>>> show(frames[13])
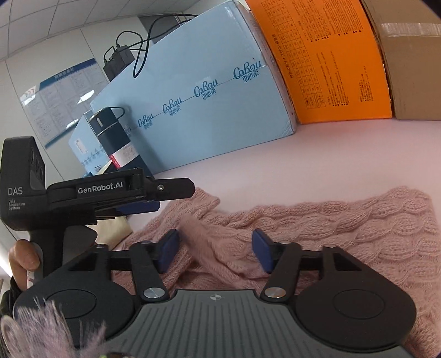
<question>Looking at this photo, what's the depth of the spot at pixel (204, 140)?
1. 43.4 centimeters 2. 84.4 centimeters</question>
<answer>1. 43.4 centimeters</answer>
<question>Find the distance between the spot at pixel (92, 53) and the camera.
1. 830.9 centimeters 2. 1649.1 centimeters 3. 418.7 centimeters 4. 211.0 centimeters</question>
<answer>4. 211.0 centimeters</answer>
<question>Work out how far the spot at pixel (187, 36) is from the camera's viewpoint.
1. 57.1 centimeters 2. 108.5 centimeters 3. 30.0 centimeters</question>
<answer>3. 30.0 centimeters</answer>
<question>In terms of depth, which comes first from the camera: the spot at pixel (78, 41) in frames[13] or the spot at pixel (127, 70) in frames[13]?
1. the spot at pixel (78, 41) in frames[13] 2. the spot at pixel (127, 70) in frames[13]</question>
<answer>2. the spot at pixel (127, 70) in frames[13]</answer>
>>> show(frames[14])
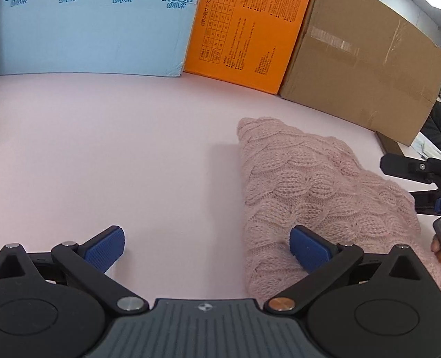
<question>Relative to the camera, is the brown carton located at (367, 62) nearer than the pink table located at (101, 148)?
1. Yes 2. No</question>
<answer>2. No</answer>
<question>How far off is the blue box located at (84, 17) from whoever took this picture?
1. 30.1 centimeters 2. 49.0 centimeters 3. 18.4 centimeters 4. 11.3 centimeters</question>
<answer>1. 30.1 centimeters</answer>
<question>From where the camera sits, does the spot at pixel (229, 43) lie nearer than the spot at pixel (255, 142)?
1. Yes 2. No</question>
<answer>2. No</answer>
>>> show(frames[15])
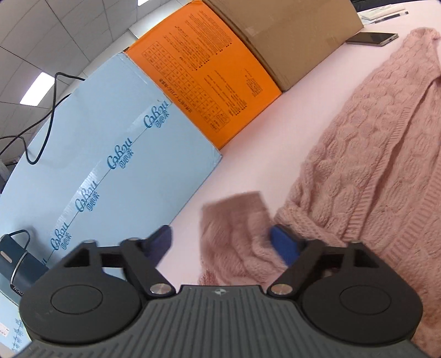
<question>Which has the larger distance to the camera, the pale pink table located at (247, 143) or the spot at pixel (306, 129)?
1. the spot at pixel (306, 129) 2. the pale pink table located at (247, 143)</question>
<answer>2. the pale pink table located at (247, 143)</answer>
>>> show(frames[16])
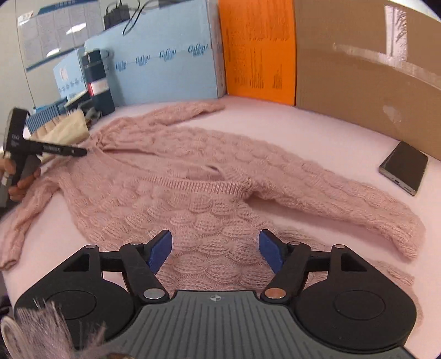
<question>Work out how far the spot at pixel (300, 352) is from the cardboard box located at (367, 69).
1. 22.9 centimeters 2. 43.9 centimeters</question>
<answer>2. 43.9 centimeters</answer>
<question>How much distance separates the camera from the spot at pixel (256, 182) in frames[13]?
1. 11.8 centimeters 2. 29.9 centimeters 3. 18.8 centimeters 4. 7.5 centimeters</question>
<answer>2. 29.9 centimeters</answer>
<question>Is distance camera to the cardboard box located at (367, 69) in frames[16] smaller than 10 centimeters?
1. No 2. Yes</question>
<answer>1. No</answer>
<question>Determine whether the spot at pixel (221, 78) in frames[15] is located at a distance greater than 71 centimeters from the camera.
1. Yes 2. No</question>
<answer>2. No</answer>
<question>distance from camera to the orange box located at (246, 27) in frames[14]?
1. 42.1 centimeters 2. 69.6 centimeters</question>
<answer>1. 42.1 centimeters</answer>
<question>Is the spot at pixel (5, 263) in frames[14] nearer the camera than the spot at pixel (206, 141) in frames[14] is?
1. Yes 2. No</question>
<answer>1. Yes</answer>
